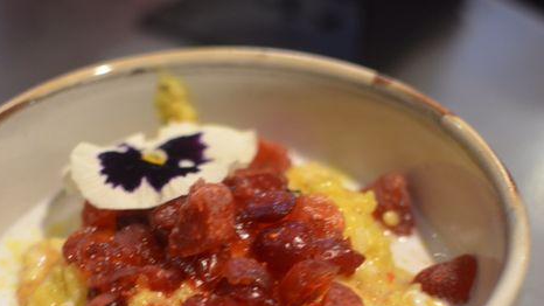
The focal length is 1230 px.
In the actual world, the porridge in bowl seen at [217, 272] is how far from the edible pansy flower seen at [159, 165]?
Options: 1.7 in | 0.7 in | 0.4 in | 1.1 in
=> 1.7 in
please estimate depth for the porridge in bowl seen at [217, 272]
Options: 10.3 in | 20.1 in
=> 10.3 in
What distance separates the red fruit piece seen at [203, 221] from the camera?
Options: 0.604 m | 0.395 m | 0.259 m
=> 0.259 m
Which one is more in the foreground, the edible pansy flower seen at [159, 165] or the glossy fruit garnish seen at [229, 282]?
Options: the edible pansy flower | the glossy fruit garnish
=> the glossy fruit garnish
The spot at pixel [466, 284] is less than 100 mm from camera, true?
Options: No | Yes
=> No
